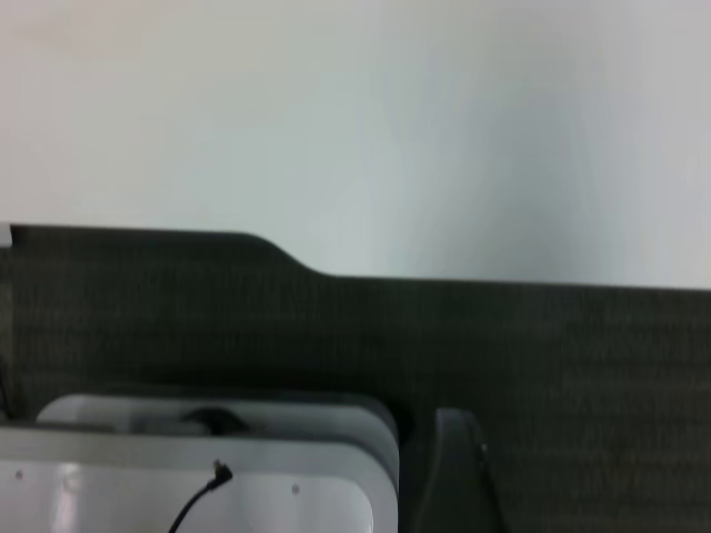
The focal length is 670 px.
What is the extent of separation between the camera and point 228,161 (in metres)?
0.433

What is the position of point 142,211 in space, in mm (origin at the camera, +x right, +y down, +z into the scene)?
(-134, -39, 439)

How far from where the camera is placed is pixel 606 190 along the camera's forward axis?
0.415 meters

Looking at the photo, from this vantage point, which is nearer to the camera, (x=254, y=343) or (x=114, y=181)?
(x=114, y=181)

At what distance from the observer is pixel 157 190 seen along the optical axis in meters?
0.437

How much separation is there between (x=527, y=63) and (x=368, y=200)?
0.127 meters

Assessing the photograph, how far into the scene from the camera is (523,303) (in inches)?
40.79

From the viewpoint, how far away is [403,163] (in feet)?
1.389

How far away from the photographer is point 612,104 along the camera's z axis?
0.412 meters

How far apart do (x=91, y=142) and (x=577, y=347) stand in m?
0.817

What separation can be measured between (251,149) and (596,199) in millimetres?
216

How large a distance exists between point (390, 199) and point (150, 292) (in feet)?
2.287

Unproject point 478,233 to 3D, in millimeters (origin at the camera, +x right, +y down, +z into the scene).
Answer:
(80, -24, 421)

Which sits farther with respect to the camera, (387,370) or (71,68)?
(387,370)

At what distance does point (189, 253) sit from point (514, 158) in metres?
0.706

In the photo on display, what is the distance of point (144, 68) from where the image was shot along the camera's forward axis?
1.424 feet

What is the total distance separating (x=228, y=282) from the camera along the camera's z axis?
102.4 centimetres

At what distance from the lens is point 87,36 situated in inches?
17.16

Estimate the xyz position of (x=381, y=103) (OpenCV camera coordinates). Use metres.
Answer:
(0.020, -0.105, 0.423)

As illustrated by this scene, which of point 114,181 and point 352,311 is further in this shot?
point 352,311

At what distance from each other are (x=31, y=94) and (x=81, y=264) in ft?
2.127
